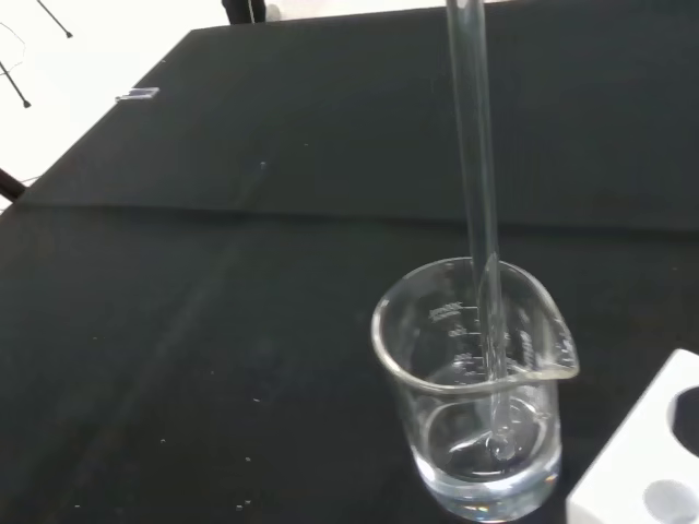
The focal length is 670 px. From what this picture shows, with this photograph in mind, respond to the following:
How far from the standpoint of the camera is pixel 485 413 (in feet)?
0.90

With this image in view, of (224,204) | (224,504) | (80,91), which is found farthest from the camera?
(80,91)

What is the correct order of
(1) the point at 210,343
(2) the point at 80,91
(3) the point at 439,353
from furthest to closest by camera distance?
1. (2) the point at 80,91
2. (1) the point at 210,343
3. (3) the point at 439,353

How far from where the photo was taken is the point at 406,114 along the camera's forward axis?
1.796 feet

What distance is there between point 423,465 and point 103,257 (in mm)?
316

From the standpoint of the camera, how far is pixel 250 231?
479 millimetres

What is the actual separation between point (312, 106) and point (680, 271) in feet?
1.13

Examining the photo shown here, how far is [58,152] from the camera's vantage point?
2.27m

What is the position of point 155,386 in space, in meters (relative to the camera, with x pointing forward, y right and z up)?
(0.389, -0.114, -0.072)

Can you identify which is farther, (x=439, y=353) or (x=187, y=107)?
(x=187, y=107)

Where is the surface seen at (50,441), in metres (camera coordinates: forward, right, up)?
(0.377, -0.169, -0.100)

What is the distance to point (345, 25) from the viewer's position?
705 millimetres

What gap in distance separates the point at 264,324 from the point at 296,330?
0.02 m

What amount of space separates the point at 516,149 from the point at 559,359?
0.900 feet

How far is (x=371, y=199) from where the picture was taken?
0.47 metres

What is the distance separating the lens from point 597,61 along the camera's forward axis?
1.764 ft

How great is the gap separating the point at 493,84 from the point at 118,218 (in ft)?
1.05

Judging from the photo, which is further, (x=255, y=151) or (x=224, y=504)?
(x=255, y=151)

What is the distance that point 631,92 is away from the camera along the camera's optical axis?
0.50 metres

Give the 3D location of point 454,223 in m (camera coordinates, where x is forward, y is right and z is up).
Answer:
(0.435, 0.067, 0.026)

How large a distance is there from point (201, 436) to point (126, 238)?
0.686ft

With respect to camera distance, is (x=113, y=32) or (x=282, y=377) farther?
(x=113, y=32)

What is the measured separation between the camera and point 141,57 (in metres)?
2.71
